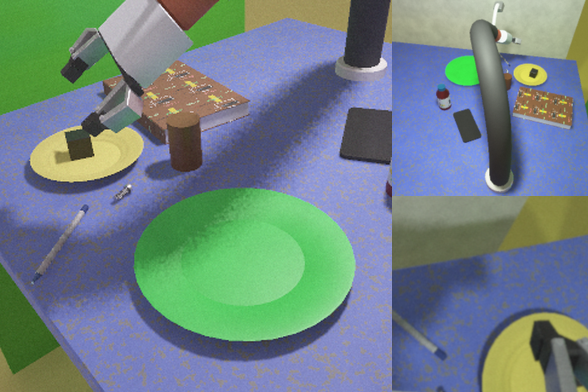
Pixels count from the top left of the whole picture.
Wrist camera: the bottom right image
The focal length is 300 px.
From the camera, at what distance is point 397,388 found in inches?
11.14

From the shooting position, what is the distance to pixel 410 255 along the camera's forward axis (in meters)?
0.795

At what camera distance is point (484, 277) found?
14.22 inches

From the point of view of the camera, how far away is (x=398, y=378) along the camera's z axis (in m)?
0.287
